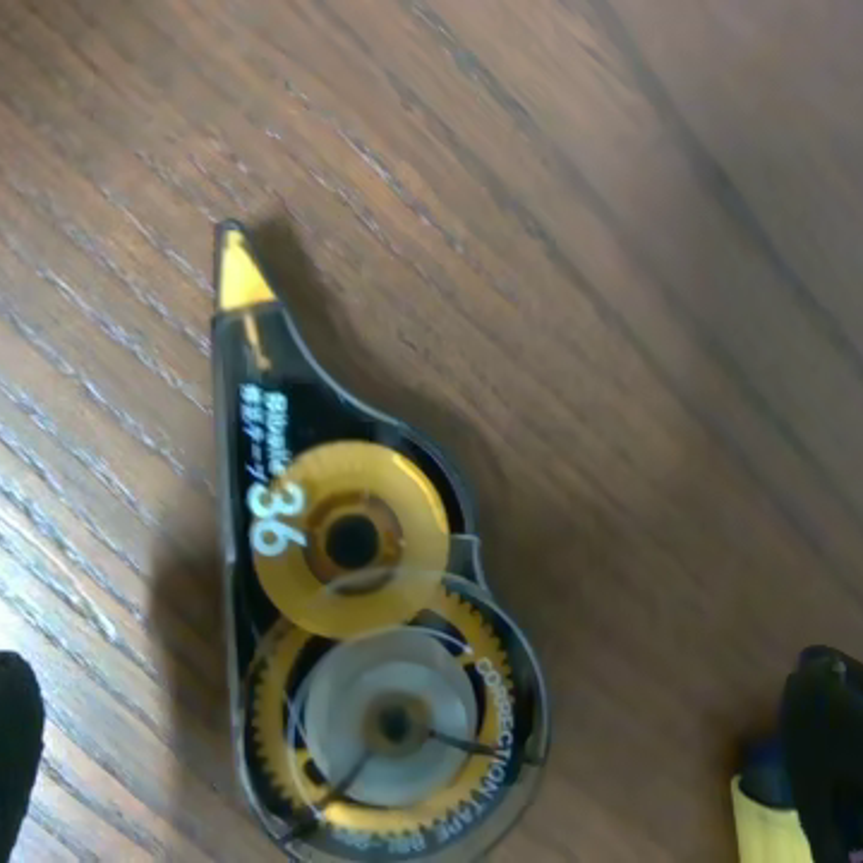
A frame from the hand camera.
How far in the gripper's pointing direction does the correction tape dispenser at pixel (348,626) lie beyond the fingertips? It's 0.020 m.
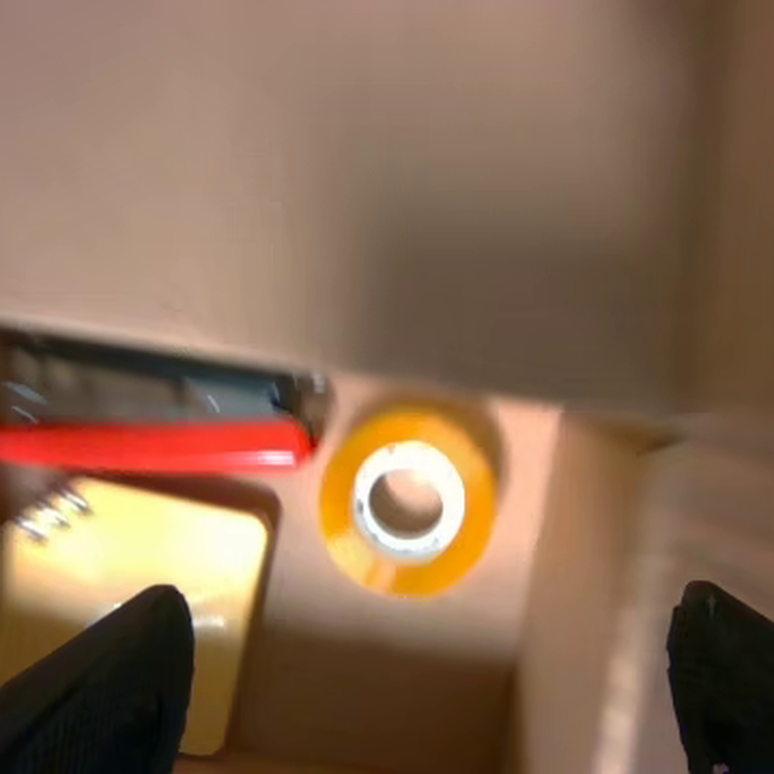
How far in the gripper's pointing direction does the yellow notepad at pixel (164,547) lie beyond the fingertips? It's 0.109 m.
